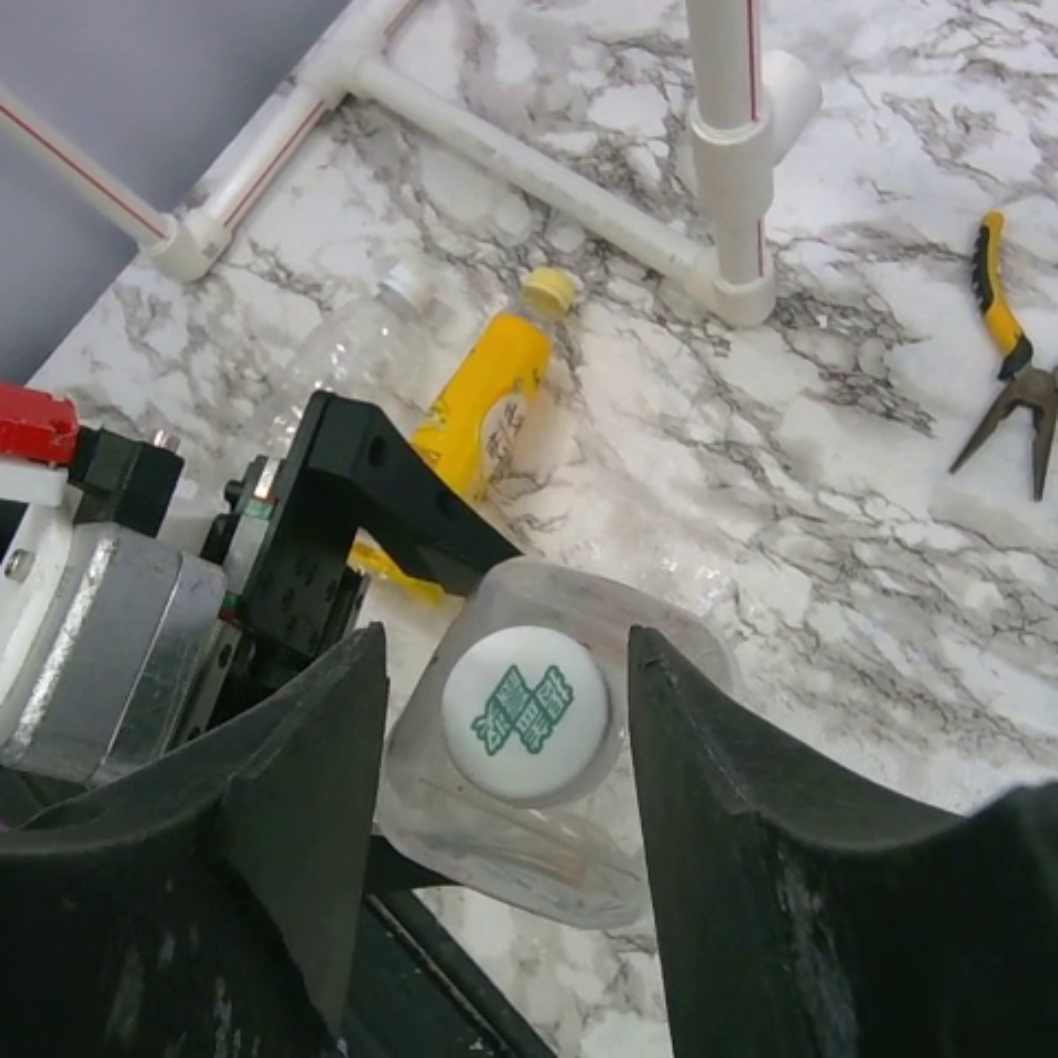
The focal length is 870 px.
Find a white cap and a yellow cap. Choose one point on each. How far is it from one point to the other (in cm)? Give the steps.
White cap: at (523, 695), depth ≈ 14.4 cm
Yellow cap: at (547, 292), depth ≈ 51.8 cm
Offset across the image ≈ 17.2 cm
Depth offset = 51.8 − 14.4 = 37.4 cm
Straight-line distance = √(offset across the image² + depth offset²) = √(17.2² + 37.4²) = 41.2 cm
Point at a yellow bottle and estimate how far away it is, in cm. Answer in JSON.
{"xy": [466, 439], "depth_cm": 46.8}
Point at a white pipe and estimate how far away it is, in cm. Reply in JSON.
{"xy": [499, 153], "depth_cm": 56.4}
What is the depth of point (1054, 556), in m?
0.43
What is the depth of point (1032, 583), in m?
0.43
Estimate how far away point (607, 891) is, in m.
0.19
